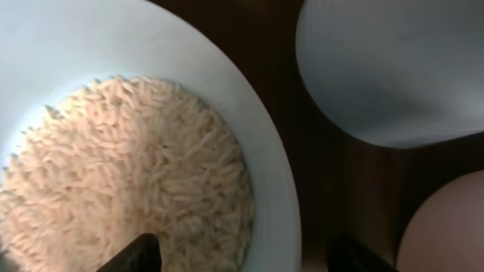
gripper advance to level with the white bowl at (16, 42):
2 centimetres.
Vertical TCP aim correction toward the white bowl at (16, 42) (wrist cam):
Up.
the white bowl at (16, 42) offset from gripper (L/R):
6 centimetres to the left.
